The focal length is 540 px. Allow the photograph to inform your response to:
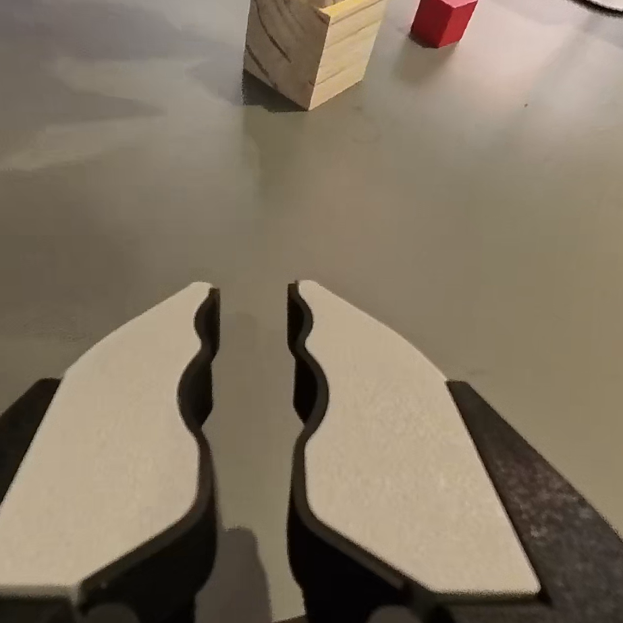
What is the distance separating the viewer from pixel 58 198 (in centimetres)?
22.8

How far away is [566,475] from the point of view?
7.92 inches

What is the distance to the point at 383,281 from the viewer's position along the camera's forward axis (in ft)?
0.781

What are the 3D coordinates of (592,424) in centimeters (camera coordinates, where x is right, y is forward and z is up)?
(10.4, 21.6, -4.3)

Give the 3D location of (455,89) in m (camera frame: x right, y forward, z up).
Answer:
(0.083, 0.340, 0.132)

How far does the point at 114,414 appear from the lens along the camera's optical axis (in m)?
0.083

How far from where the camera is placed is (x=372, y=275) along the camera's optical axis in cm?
23.9

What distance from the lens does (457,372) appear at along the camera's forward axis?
0.218m

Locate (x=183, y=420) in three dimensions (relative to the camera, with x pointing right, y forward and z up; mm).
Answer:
(-20, 83, -17)

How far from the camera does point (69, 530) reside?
0.065 m

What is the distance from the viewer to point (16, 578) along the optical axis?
5.9cm

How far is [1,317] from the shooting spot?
18.9 centimetres
